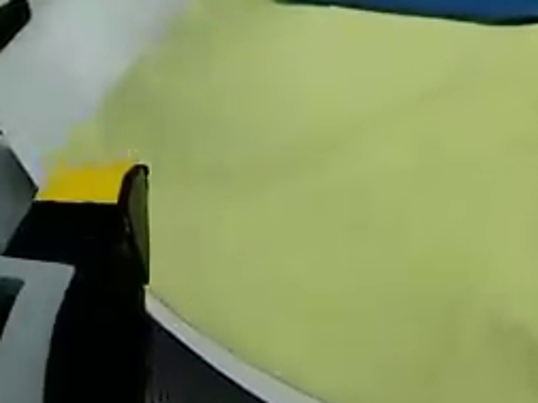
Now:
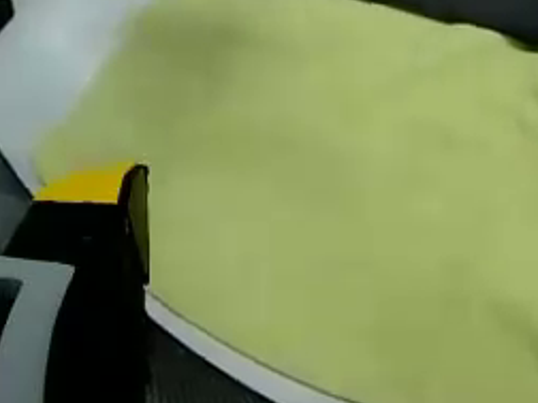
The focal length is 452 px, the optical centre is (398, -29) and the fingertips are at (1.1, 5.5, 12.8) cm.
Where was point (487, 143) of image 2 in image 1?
[495, 159]
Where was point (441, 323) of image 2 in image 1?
[441, 336]
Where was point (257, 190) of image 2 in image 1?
[268, 201]
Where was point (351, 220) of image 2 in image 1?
[359, 232]
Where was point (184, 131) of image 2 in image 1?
[200, 140]
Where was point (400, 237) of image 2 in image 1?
[406, 250]
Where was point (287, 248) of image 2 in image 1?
[294, 257]
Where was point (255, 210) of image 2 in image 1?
[265, 219]
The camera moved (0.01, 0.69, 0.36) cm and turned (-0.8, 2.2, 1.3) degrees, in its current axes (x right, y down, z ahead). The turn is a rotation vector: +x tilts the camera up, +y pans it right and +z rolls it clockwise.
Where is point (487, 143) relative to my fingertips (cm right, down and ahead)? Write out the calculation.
Same point in image 1: (495, 159)
Lens distortion: too large to triangulate
Depth by eye ≈ 20.0 cm
Right of the camera ≈ 4.2 cm
Down from the camera ≈ 8.2 cm
Offset = (right, down, depth) - fingertips = (4.2, 8.2, 20.0) - (1.1, 5.5, 12.8) = (3.1, 2.7, 7.2) cm
Would closing now pinch that exact spot? no
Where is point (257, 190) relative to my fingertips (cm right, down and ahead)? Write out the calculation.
Same point in image 1: (268, 201)
Lens distortion: too large to triangulate
Depth by eye ≈ 20.2 cm
Right of the camera ≈ -7.2 cm
Down from the camera ≈ 11.2 cm
Offset = (right, down, depth) - fingertips = (-7.2, 11.2, 20.2) - (1.1, 5.5, 12.8) = (-8.3, 5.7, 7.4) cm
Would closing now pinch that exact spot? no
